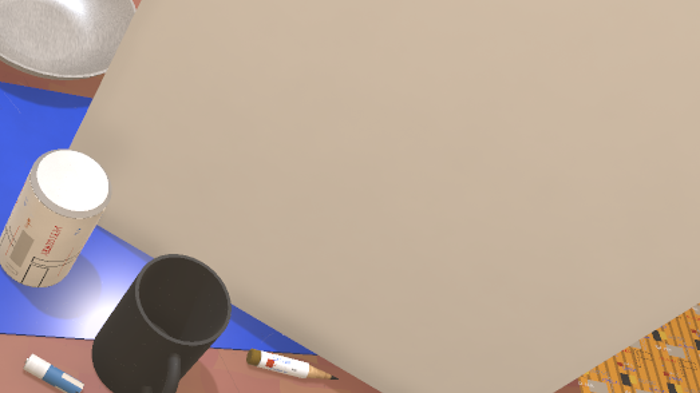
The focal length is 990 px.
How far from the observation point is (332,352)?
93.7 cm

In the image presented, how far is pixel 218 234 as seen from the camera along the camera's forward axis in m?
0.86

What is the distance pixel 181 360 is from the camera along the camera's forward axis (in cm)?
76.7

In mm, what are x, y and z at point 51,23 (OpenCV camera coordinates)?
(-310, -180, 1008)

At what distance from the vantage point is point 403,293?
33.63 inches

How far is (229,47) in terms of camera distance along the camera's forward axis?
721 mm

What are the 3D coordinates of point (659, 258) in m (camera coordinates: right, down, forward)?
(0.229, 0.047, 0.754)

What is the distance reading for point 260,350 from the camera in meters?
0.90

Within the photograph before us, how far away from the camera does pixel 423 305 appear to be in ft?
2.81

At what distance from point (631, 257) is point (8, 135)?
0.56m

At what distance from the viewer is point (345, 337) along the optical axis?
0.92 m

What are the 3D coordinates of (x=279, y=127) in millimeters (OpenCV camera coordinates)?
(-55, -53, 762)

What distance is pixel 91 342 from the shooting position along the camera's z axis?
0.83 m
